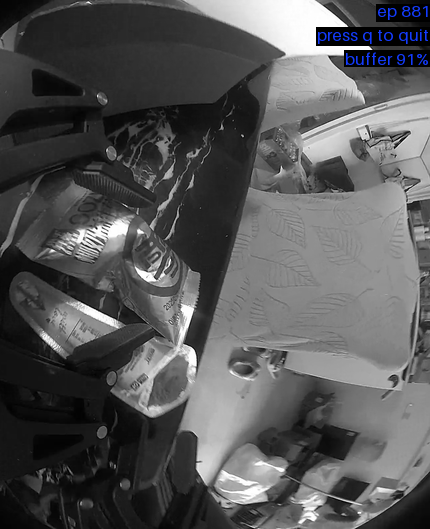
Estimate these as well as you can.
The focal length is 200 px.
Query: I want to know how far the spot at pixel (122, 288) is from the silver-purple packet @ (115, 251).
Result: 2.7cm
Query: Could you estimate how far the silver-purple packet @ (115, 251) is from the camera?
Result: 10.3cm
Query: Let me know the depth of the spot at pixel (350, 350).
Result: 30.9cm
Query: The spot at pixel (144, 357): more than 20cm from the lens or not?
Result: nope
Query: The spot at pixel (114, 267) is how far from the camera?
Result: 10.9cm
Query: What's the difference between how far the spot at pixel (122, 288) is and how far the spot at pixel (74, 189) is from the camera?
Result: 2.9cm
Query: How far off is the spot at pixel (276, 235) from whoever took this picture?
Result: 47.0cm
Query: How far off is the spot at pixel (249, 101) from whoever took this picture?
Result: 25.8cm
